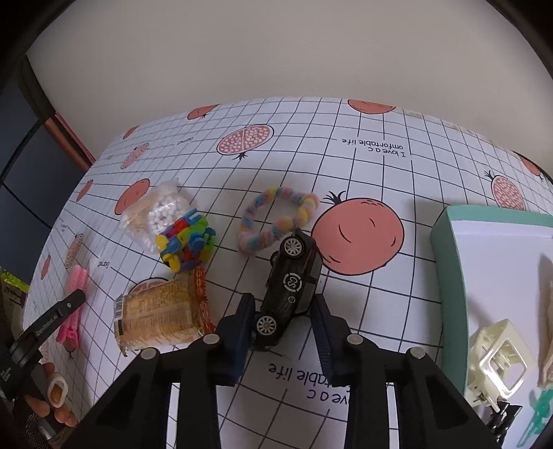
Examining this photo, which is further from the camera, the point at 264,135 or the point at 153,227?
the point at 264,135

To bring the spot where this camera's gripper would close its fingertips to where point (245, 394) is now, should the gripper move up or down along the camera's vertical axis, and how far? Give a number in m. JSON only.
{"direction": "down", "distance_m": 0.060}

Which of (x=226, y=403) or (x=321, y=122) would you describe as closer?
(x=226, y=403)

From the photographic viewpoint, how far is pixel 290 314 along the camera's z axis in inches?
4.28

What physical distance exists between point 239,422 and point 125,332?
10.5 cm

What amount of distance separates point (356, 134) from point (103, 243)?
34.5 cm

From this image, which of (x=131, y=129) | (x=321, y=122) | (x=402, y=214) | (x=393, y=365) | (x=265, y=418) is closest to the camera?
(x=393, y=365)

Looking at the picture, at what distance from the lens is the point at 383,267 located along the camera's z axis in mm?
132

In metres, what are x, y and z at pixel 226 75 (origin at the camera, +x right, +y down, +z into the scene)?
(-0.098, -0.305, 0.285)

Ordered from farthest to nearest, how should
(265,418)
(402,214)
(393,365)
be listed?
(402,214), (265,418), (393,365)

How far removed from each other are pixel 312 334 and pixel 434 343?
0.083 m

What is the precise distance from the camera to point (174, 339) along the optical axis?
124 millimetres

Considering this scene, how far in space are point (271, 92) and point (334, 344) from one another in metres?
0.349

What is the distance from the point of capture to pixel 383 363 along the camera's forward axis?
2.56 inches

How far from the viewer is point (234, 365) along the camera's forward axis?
69 mm

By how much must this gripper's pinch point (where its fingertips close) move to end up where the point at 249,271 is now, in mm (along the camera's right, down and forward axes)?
(-23, -16, 22)

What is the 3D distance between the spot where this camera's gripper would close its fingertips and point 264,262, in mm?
35

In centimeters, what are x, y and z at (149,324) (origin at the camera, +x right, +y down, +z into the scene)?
(-9.1, 5.7, 12.1)

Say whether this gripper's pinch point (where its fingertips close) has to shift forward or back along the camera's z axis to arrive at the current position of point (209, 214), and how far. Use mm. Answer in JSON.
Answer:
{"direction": "forward", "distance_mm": 58}

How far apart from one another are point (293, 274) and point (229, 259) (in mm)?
65

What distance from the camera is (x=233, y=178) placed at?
8.03 inches

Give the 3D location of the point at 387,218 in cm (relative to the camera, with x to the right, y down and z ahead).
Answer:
(8.2, -2.0, 14.8)

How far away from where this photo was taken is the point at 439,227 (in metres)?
0.114

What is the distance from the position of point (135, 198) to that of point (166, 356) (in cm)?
25.4

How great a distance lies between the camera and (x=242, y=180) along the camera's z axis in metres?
0.200

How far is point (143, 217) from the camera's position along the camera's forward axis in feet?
0.548

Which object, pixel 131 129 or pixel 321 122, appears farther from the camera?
pixel 131 129
